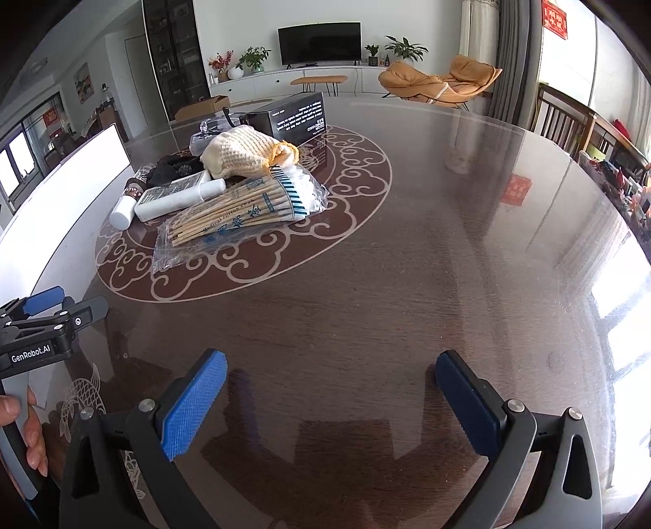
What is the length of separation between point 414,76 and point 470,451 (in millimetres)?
2272

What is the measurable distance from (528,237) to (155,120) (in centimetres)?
495.5

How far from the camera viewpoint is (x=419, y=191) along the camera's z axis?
0.199 meters

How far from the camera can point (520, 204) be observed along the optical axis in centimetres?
19.1

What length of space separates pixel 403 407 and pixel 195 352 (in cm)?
11.3

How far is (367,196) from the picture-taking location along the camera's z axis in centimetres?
19.5

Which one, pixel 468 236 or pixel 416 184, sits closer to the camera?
pixel 468 236

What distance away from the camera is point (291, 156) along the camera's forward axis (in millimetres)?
202

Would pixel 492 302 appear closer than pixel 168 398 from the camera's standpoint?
No

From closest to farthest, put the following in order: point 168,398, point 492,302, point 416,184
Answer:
1. point 168,398
2. point 492,302
3. point 416,184

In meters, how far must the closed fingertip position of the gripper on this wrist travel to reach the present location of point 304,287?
0.039

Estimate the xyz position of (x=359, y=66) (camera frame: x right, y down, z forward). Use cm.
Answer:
(29.6, -216.8, 185.4)

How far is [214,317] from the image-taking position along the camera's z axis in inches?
5.32

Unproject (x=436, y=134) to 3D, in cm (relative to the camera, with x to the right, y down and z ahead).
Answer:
(15.2, -20.7, 29.1)

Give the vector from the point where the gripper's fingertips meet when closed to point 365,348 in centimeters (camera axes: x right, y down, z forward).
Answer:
(1.7, -0.2, -0.8)

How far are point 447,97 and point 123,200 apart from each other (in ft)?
5.956

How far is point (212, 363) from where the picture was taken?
94 millimetres

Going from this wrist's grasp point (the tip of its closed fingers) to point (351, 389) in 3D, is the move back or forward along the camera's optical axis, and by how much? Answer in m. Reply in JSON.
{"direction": "back", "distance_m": 0.020}

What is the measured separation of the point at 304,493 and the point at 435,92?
1817mm

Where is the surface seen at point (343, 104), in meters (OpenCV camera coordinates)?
(0.026, -0.330, 0.389)

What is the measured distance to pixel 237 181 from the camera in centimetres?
22.5

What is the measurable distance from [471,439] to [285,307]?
112 mm

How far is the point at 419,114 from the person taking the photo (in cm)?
35.2

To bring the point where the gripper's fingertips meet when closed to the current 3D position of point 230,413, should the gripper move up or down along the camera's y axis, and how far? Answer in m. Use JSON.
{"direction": "down", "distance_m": 0.029}

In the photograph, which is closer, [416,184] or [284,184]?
[284,184]

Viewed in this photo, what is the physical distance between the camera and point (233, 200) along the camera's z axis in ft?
0.574

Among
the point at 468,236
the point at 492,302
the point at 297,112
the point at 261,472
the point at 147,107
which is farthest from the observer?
the point at 147,107
